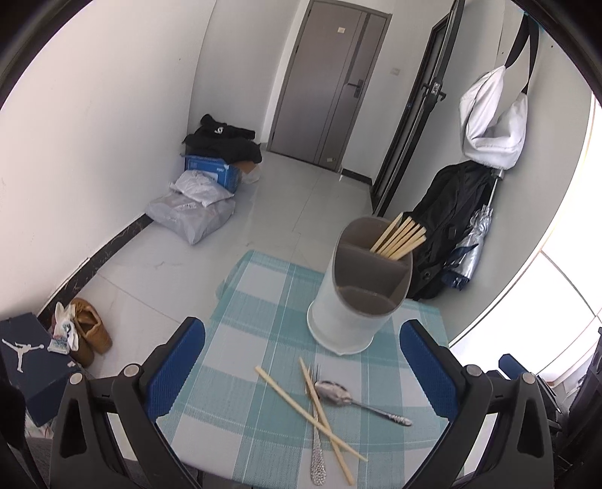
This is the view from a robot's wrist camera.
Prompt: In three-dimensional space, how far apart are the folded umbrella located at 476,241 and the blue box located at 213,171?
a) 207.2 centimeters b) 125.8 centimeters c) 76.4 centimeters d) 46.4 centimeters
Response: b

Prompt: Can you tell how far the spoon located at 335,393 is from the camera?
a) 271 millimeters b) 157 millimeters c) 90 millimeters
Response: a

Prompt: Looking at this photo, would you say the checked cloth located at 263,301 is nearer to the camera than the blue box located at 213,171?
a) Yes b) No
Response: a

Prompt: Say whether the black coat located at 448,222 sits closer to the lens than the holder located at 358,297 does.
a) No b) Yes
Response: a

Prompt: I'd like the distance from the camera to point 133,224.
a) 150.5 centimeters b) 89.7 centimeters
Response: b

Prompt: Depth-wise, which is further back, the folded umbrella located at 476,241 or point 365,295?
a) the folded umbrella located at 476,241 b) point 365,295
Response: a

